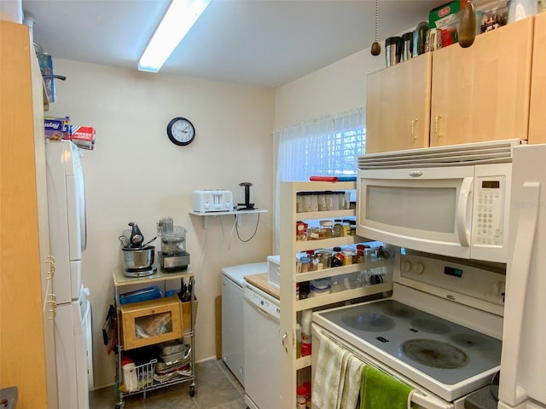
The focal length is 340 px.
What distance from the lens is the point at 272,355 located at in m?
2.14

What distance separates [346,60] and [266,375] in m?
2.26

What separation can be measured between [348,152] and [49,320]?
2.08 metres

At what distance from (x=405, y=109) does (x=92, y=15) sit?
1.72m

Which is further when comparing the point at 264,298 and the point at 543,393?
the point at 264,298

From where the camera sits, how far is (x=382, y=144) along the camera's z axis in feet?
5.64

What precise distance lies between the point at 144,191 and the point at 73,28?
1.27m

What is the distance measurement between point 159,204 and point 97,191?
488 millimetres

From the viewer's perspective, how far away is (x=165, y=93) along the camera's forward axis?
2928mm

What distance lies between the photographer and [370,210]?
177cm

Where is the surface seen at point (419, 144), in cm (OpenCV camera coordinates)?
(65, -27, 153)

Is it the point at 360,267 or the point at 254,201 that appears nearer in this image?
the point at 360,267

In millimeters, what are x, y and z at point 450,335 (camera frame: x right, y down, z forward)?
(790, 585, 1535)

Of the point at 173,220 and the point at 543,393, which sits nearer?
the point at 543,393

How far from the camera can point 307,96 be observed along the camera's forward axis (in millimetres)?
2977

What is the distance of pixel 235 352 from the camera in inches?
113

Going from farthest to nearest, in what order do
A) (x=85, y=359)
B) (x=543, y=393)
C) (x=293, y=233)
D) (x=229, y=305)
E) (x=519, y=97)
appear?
(x=229, y=305)
(x=85, y=359)
(x=293, y=233)
(x=519, y=97)
(x=543, y=393)

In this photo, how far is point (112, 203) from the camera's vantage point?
2.77 meters

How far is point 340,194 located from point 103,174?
192 cm

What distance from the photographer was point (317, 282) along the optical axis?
6.06 feet

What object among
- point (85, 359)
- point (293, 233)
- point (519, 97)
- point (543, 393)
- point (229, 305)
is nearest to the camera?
point (543, 393)

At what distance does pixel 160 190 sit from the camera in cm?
295

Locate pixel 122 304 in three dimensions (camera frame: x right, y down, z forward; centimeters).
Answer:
(-115, 76, 262)
